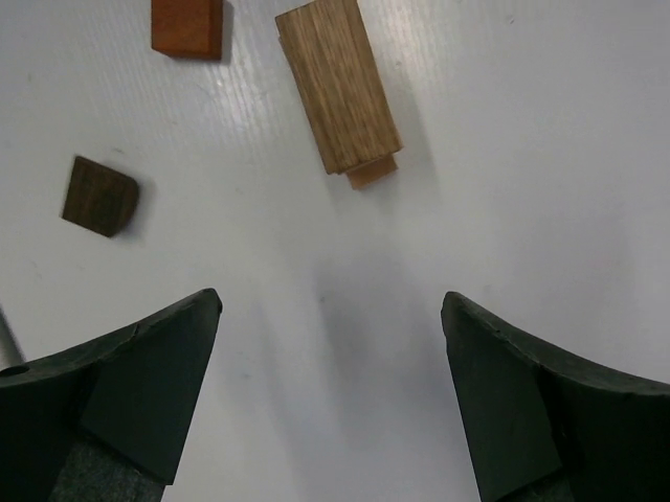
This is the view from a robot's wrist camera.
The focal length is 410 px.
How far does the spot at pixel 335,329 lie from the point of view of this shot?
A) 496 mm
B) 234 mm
B
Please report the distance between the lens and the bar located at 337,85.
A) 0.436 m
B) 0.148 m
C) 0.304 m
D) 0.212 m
B
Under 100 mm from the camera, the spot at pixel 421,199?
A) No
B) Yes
A
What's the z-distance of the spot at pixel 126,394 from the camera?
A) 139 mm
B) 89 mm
B
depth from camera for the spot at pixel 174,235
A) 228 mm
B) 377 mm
A
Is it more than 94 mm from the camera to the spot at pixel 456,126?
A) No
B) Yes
B
